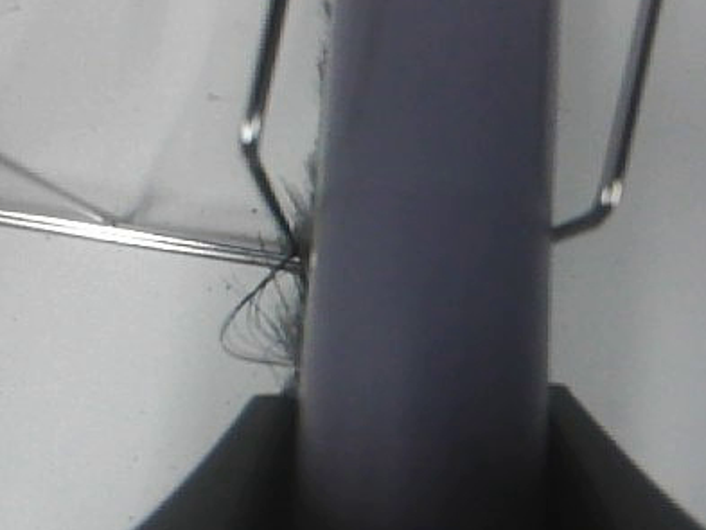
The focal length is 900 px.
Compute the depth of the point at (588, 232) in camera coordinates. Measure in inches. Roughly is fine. 8
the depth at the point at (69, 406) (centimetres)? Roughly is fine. 20
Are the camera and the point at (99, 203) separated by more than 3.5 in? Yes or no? yes
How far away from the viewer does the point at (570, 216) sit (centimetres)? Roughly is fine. 20
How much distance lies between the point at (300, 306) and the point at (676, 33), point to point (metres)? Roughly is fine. 0.11
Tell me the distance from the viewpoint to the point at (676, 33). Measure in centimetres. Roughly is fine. 20
